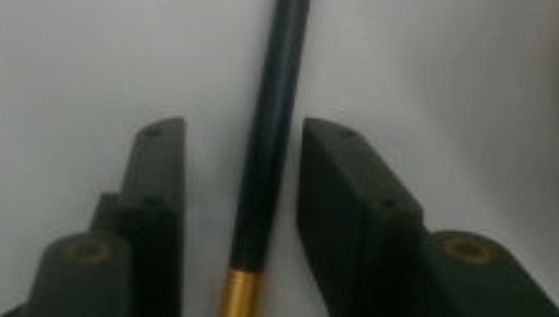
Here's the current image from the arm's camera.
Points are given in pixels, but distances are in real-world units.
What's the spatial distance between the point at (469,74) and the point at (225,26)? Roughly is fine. 5 cm.
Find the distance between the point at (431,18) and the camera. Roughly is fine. 12 cm.
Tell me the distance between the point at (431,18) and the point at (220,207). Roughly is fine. 6 cm.
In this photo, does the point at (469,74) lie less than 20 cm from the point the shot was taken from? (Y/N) Y.
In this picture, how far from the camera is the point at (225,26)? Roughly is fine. 12 cm.
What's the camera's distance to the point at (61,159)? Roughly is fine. 12 cm.
